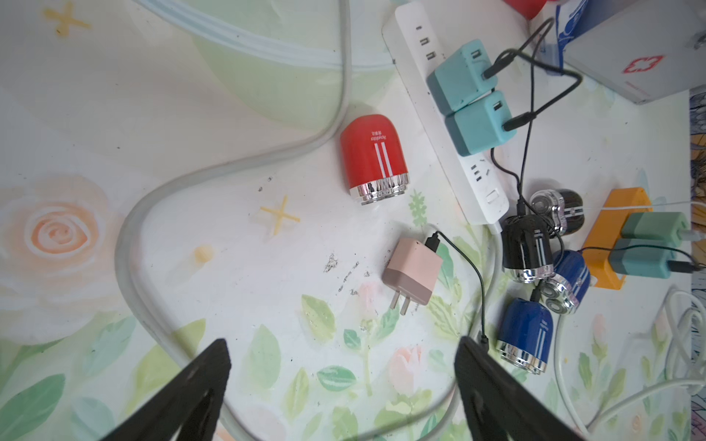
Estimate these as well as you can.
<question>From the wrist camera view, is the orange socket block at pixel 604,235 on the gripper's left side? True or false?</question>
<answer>False.</answer>
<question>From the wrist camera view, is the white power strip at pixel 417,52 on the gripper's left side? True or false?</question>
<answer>False.</answer>
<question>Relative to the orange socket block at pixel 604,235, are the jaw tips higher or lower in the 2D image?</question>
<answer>Lower.</answer>
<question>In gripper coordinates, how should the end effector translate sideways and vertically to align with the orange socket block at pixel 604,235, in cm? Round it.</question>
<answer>right by 37 and down by 10</answer>
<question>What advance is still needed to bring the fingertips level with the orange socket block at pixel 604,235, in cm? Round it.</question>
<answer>24</answer>
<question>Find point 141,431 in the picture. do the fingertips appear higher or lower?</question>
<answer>Higher.</answer>
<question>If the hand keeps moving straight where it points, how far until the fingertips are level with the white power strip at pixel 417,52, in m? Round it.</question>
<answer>0.22</answer>
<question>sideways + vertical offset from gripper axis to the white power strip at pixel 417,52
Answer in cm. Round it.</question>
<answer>right by 7 and up by 11</answer>
